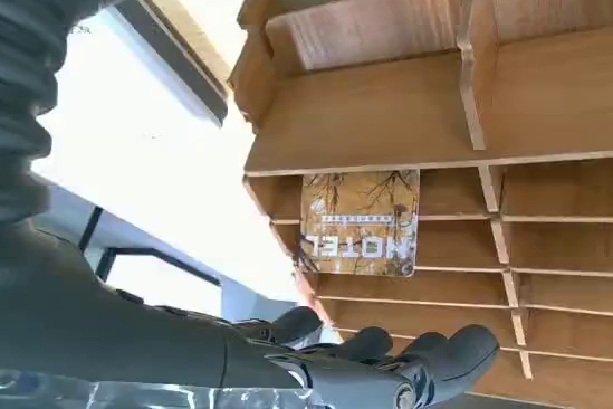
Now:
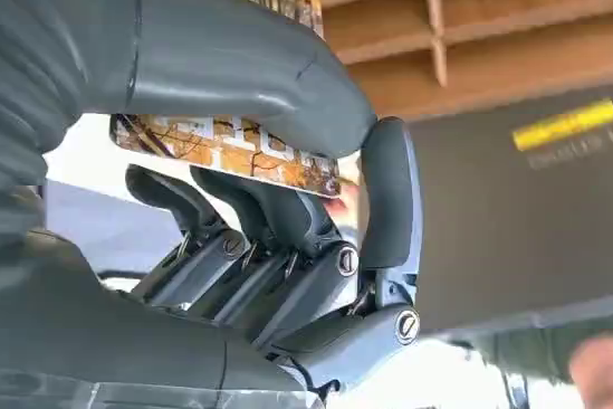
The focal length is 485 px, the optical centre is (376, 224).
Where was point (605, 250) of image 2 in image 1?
out of view
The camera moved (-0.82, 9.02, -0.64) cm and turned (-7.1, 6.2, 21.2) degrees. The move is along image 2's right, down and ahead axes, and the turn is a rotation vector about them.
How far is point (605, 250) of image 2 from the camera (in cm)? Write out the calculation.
Same point in image 1: out of view, so can't triangulate
Depth ≈ 28.7 cm
